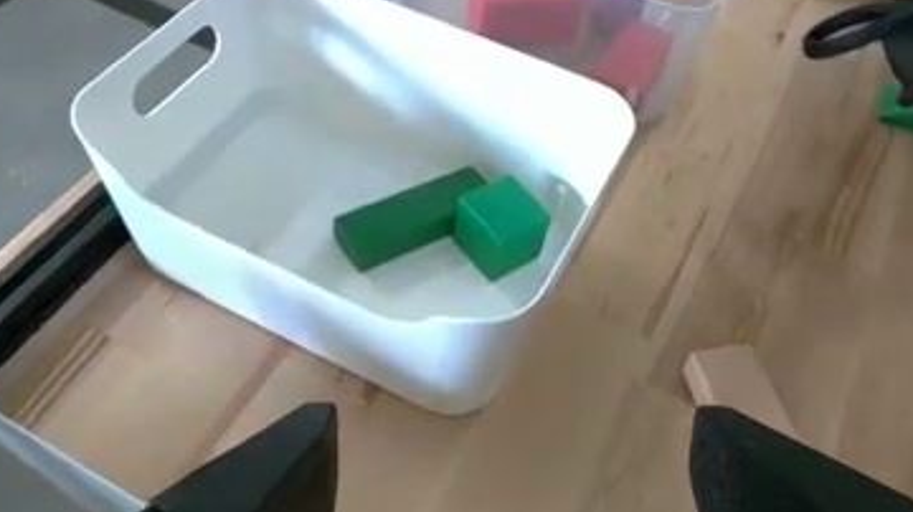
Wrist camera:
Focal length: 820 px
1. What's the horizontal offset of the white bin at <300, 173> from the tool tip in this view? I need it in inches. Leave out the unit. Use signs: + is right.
-3.4
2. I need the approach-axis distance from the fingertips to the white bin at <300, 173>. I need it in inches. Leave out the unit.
12.0
